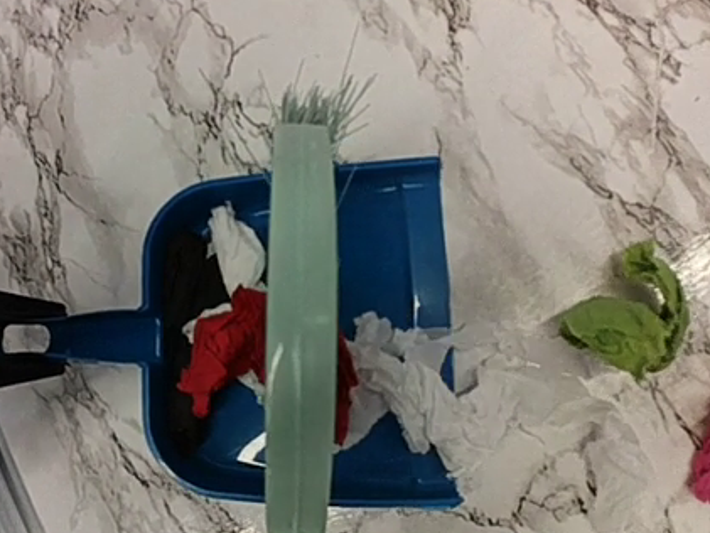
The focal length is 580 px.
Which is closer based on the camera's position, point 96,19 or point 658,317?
point 658,317

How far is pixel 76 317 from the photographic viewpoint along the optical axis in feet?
0.664

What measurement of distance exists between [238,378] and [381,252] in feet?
0.230

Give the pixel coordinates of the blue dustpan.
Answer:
(412, 247)

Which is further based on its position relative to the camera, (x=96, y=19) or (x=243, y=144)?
(x=96, y=19)

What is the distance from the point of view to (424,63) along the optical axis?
0.752ft

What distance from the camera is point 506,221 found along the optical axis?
21.3 centimetres

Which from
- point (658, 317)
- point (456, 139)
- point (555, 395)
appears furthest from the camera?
point (456, 139)

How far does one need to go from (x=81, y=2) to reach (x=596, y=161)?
284 mm

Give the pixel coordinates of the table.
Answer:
(555, 53)

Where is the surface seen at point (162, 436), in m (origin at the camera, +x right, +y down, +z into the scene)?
(-0.067, 0.060, 0.192)

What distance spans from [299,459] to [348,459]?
0.137 metres

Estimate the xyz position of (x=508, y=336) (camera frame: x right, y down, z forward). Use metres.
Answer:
(0.056, 0.025, 0.207)

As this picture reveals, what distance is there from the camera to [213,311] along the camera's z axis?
0.208 meters

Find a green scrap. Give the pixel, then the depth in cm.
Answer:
[626, 319], 17.7 cm

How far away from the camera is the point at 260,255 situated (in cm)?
20.6

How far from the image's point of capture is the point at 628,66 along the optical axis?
208mm

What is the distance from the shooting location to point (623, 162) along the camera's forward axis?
204 millimetres

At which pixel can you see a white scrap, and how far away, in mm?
(420, 390), 195 mm

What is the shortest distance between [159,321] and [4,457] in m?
0.154

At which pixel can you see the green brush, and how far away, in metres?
[299, 323], 0.078 metres

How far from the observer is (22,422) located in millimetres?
257
